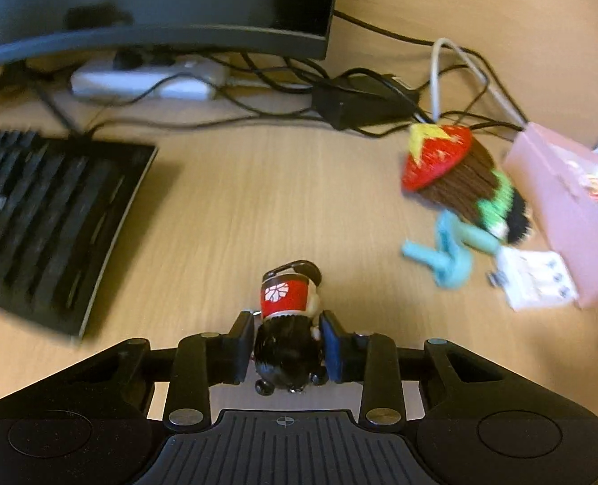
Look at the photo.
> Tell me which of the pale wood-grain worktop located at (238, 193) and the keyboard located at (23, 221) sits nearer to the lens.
keyboard
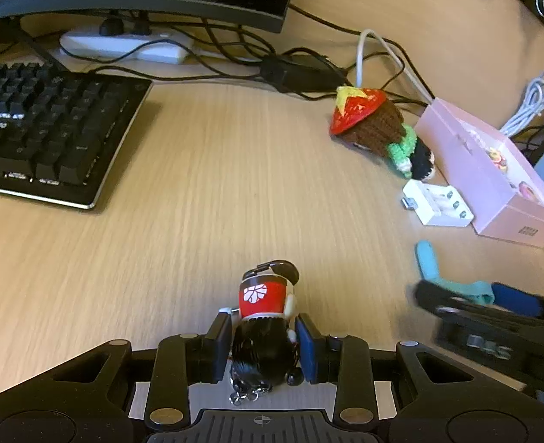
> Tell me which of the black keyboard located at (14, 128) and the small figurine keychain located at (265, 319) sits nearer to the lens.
small figurine keychain
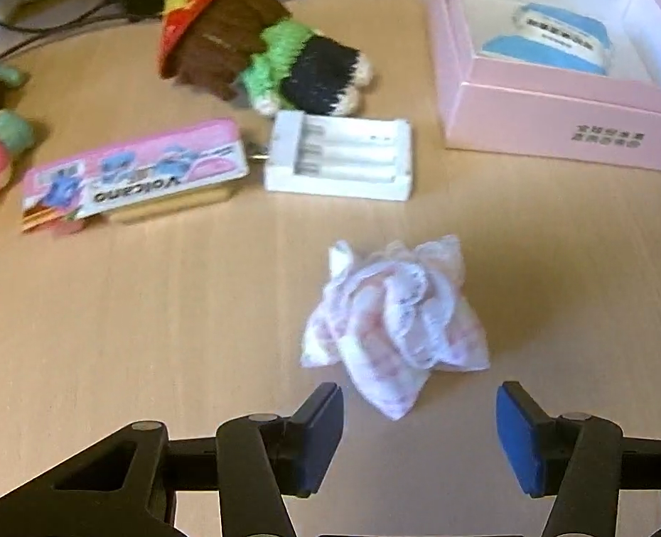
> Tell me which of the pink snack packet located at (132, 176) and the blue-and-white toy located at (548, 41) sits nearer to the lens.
pink snack packet
